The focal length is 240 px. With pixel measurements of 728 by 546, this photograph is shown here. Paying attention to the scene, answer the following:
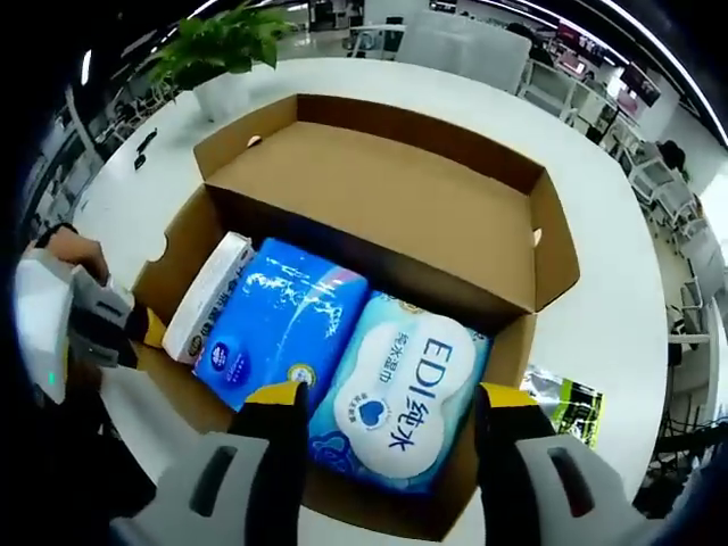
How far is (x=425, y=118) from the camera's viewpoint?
20.4 centimetres

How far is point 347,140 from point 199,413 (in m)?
0.277

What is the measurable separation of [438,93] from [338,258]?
21.38 inches

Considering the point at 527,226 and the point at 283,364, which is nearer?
the point at 283,364

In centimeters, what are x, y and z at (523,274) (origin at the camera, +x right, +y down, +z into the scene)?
(9.7, -0.2, 14.2)

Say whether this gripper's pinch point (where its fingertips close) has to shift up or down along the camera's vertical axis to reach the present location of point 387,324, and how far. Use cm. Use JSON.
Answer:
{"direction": "up", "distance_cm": 2.5}

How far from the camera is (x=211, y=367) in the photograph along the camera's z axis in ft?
0.440

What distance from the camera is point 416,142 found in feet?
0.737

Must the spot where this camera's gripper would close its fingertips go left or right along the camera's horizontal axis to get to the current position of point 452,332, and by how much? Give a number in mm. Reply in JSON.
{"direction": "right", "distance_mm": 35}

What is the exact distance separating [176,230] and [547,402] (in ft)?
1.297

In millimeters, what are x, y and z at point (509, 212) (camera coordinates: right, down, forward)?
(112, -57, 182)

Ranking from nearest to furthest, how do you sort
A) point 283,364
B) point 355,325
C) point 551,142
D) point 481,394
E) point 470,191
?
point 481,394 → point 283,364 → point 355,325 → point 470,191 → point 551,142

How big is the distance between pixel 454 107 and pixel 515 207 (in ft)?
1.258

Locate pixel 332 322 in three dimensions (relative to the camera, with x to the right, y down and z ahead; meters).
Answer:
(-0.032, 0.030, 0.155)

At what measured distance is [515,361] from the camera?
0.386 ft

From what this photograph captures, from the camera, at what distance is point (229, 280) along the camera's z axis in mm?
168

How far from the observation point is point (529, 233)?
17.0cm

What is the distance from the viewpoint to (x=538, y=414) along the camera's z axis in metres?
0.073

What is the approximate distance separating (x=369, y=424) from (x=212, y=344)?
127mm

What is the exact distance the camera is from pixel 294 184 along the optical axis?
0.554ft

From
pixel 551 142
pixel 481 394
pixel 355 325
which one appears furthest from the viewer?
pixel 551 142

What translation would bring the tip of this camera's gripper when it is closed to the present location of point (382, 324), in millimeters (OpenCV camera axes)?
(-10, -25, 27)

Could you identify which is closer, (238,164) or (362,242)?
(362,242)

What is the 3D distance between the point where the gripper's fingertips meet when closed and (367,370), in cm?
2.2

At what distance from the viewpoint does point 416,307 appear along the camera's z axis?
168mm

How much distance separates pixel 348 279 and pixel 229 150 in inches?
7.29

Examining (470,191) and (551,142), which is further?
(551,142)
